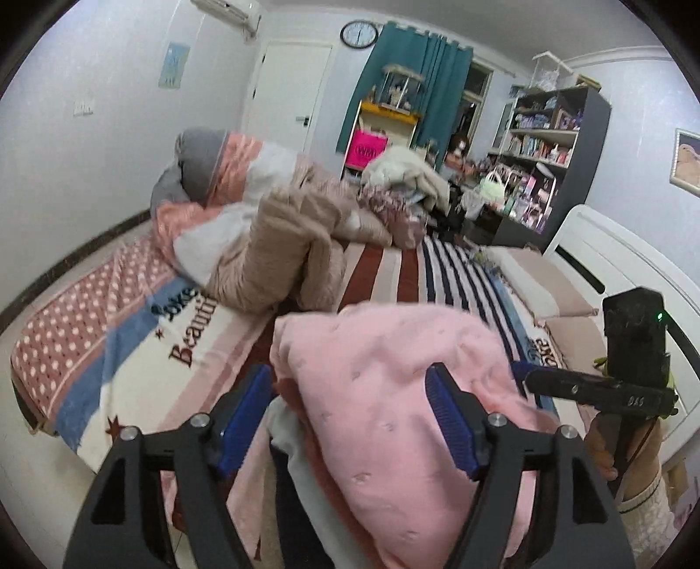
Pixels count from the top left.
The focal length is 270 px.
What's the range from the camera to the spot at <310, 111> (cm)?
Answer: I'd say 255.6cm.
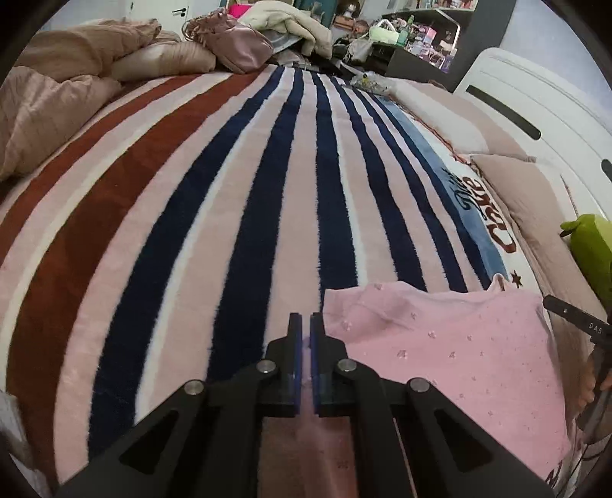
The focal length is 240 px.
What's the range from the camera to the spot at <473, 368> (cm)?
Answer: I'd say 14.4cm.
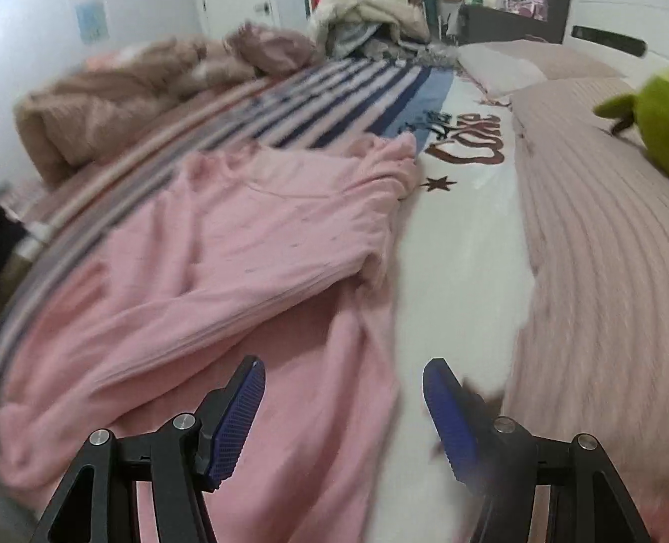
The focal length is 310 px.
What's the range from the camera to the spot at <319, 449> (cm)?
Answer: I'd say 12.7cm.
